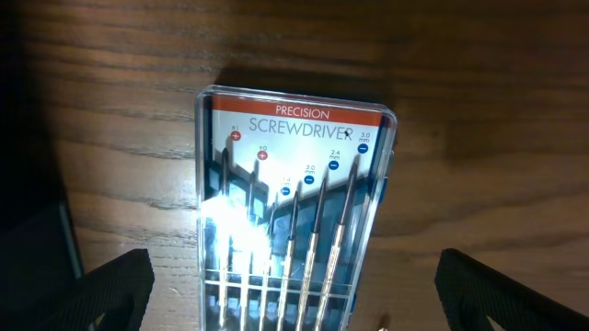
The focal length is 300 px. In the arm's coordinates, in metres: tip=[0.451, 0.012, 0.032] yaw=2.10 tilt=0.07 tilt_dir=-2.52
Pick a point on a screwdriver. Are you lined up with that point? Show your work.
Screwdriver: at (340, 226)
Spot straight below the gripper: (292, 213)
Offset right in the picture ~ 0.021 m
Offset up in the picture ~ -0.005 m
Picture right, in the arm's axes = (cos(yaw), sin(yaw)) = (cos(2.10), sin(2.10)) = (-0.505, 0.863)
Picture up, in the arm's axes = (-sin(yaw), cos(yaw)) = (-0.863, -0.505)
Move = offset right * picture right + offset up * picture up = 0.021 * (-0.505, 0.863) + (-0.005) * (-0.863, -0.505) = (-0.006, 0.021) m
Goal = tip + move = (0.451, 0.012) + (-0.006, 0.021) = (0.445, 0.033) m
Length of the move = sqrt((-0.006)**2 + 0.021**2) = 0.022 m
Lined up (within 0.02 m)? 0.022 >= 0.02, so no
